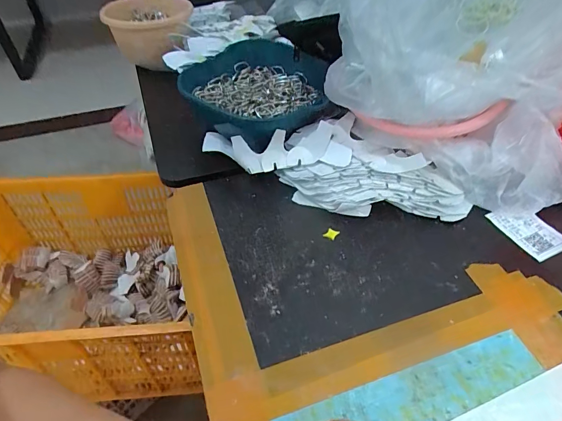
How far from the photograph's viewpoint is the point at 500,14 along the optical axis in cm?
47.4

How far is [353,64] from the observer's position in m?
0.44

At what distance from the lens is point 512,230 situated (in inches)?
17.82

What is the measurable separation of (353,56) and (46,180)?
0.73m

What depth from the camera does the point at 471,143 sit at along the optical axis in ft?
1.53

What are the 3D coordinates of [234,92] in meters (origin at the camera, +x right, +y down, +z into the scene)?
(-0.072, -0.182, 0.558)

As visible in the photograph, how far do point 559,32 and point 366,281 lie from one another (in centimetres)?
33.5

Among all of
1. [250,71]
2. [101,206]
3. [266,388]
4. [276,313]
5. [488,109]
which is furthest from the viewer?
[101,206]

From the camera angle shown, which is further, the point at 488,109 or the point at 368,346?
the point at 488,109

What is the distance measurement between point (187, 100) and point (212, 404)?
412mm

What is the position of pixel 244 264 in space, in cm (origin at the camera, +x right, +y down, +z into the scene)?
(-4.1, 6.2, 41.5)

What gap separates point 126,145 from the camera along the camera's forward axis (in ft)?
5.68

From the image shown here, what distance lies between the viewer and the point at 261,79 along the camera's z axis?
0.61 metres

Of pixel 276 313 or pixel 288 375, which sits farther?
pixel 276 313

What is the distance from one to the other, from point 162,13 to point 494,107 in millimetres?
602

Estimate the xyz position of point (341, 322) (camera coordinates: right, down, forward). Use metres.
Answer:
(0.060, 0.112, 0.363)

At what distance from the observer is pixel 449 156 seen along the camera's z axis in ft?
1.55

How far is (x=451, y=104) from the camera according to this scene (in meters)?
0.39

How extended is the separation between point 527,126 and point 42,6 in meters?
2.25

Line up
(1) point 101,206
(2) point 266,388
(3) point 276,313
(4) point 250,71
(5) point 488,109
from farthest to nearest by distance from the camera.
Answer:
(1) point 101,206 > (4) point 250,71 > (5) point 488,109 > (3) point 276,313 > (2) point 266,388

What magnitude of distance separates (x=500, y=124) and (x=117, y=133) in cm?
166.4

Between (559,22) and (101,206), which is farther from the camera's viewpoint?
(101,206)

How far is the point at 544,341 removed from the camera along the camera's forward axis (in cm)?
34.7
